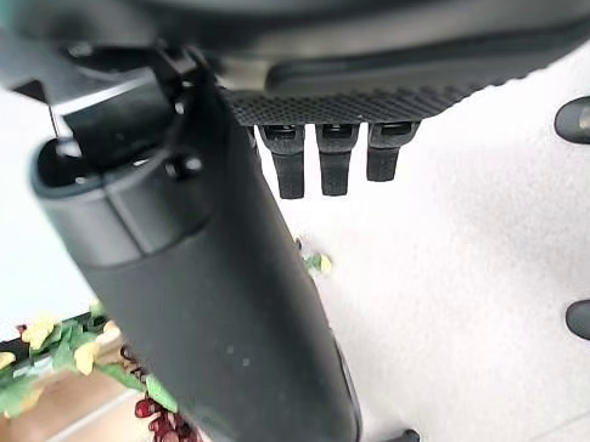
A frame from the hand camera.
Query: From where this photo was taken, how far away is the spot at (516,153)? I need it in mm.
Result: 565 mm.
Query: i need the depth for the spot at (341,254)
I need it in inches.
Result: 28.7 in.
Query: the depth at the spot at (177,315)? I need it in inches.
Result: 2.6 in.
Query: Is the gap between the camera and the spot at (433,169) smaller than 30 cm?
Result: No.
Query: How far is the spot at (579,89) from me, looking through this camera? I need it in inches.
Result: 20.4 in.
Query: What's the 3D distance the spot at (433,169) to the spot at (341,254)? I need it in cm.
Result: 23.5 cm.
